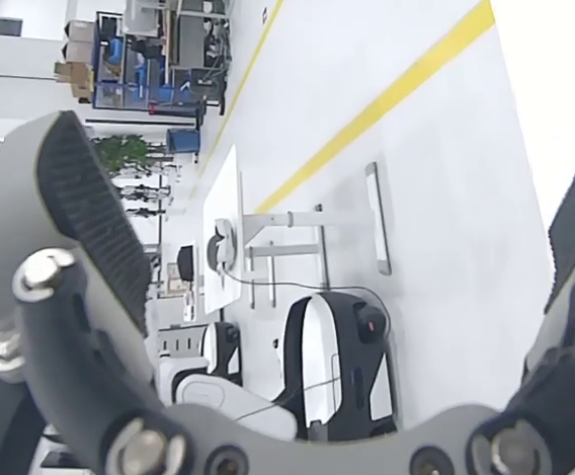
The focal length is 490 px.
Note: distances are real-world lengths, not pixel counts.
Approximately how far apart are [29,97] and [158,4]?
1884 millimetres

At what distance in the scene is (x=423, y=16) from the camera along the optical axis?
163.7cm

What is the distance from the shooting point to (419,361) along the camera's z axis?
187.2cm

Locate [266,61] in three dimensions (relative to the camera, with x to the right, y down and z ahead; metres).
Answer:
(-0.170, -1.328, 3.558)

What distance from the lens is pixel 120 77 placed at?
554.9 cm

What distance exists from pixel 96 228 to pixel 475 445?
0.08 meters

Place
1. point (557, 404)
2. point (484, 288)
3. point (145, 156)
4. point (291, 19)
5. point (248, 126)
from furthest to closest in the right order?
point (145, 156) → point (248, 126) → point (291, 19) → point (484, 288) → point (557, 404)

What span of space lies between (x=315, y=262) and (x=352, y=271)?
0.47m

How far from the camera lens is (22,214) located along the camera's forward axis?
87 mm

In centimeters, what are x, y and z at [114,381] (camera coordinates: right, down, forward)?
(-2.5, 2.0, 7.8)

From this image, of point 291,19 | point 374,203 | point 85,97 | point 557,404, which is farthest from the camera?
point 85,97

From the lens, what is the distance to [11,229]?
0.09 m

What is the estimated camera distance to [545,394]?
2.79 inches

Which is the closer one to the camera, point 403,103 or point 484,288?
point 484,288

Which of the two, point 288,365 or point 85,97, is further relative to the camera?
point 85,97

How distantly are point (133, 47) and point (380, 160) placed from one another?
14.398ft

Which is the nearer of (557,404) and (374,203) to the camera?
(557,404)

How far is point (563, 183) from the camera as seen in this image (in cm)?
45.3

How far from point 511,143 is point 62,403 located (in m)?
1.43

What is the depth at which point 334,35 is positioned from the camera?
240.7cm

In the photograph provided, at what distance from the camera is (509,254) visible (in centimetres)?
136.8

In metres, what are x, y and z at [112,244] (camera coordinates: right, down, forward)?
(-0.036, 0.001, 0.107)

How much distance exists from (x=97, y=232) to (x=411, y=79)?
5.985 feet
